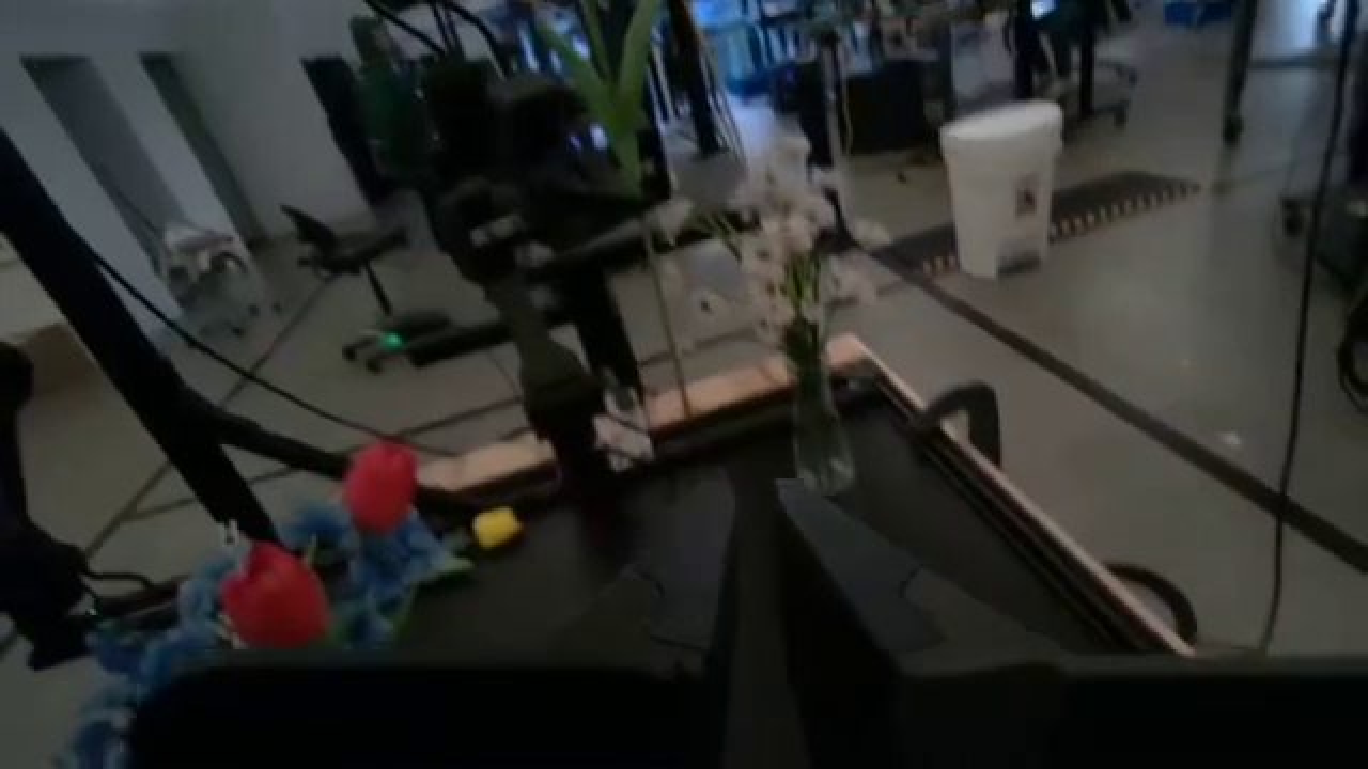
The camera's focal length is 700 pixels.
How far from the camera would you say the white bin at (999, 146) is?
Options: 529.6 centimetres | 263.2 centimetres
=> 263.2 centimetres
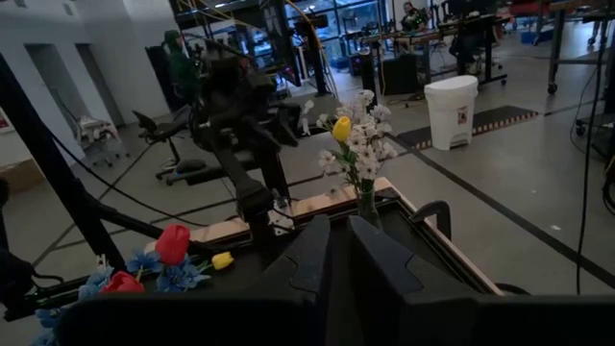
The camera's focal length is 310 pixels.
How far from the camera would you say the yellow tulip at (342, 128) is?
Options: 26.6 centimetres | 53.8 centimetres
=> 53.8 centimetres
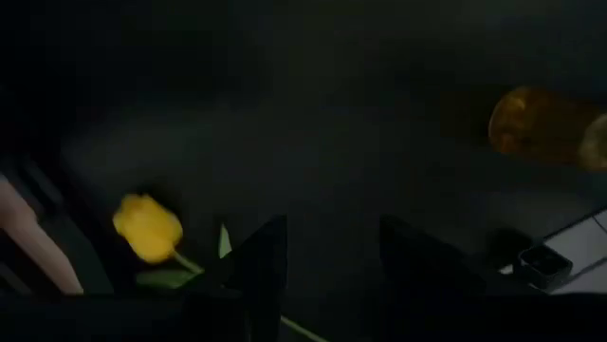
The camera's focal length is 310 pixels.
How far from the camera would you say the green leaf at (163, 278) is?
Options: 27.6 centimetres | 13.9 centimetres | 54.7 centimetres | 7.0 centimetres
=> 27.6 centimetres
